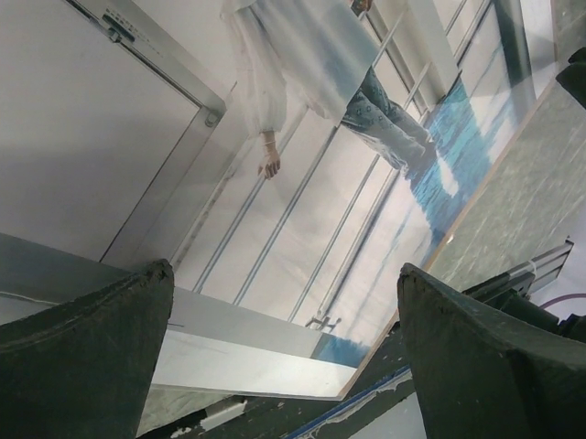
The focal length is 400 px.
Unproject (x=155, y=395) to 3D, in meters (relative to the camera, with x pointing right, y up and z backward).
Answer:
(-0.064, -0.083, -0.185)

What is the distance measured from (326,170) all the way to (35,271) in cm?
12.0

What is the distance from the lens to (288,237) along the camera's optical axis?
0.188 meters

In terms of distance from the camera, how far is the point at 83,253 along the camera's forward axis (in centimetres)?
13.0

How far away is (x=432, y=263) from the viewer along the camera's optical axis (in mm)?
319

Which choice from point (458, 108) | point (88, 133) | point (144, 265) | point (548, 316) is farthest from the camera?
point (548, 316)

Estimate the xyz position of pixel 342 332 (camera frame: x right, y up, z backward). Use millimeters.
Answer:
(33, -75, -263)

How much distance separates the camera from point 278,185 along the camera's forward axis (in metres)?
0.170

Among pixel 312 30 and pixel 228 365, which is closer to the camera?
pixel 312 30

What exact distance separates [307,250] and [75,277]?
0.106 m

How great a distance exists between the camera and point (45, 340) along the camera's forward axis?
76mm

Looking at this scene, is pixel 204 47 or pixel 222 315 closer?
pixel 204 47

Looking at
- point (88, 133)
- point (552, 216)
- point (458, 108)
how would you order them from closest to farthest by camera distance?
point (88, 133) → point (458, 108) → point (552, 216)

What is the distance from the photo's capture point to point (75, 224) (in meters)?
0.125

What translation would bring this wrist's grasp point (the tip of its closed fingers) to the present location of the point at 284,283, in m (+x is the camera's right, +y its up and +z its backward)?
(-0.001, -0.015, -0.053)

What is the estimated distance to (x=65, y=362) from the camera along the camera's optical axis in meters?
0.082

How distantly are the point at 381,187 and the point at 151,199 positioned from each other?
0.128 meters

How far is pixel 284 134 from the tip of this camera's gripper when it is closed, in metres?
0.054

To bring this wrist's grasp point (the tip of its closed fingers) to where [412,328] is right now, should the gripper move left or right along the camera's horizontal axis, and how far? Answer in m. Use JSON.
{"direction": "right", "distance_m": 0.042}

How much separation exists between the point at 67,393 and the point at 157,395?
0.114m

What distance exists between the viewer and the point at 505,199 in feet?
1.197

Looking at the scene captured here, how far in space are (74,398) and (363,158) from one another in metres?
0.155

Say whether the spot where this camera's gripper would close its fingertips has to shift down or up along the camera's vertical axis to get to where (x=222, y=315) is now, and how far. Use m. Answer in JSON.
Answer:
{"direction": "down", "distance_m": 0.026}

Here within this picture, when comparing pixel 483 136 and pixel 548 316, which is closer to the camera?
pixel 483 136

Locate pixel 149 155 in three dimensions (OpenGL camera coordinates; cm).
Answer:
(-4.7, 2.1, -13.0)

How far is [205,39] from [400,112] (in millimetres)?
111

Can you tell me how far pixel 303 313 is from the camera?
0.734ft
